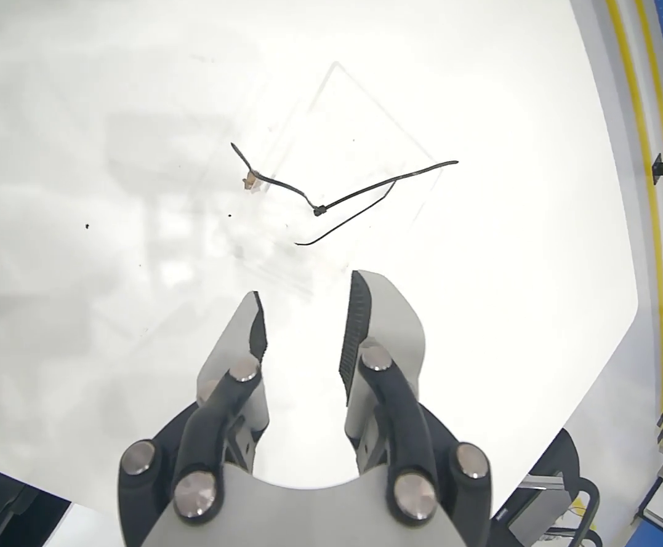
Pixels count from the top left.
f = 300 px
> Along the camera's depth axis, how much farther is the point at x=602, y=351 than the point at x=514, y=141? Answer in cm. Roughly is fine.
19
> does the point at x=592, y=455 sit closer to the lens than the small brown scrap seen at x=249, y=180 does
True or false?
false
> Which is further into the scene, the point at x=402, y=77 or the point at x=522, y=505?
point at x=522, y=505
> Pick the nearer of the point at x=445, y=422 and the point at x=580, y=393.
point at x=445, y=422
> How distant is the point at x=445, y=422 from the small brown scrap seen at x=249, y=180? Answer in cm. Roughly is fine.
31
